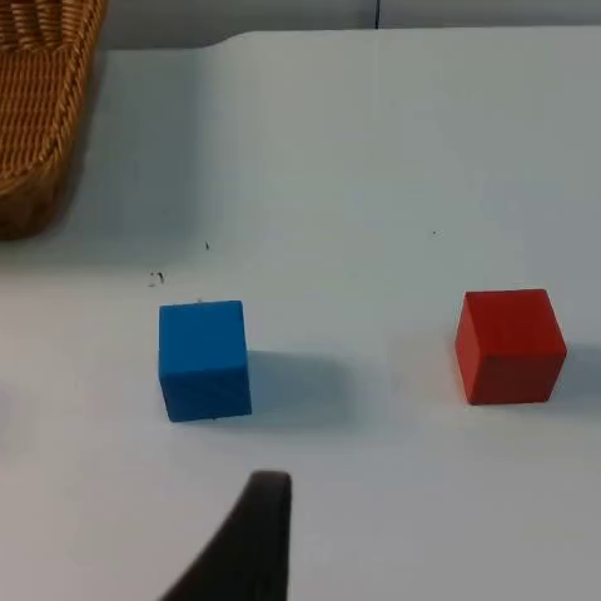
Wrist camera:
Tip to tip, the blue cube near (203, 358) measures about 0.069 metres.
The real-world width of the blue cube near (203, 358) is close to 0.049 metres.
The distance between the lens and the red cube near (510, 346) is 0.434 metres.
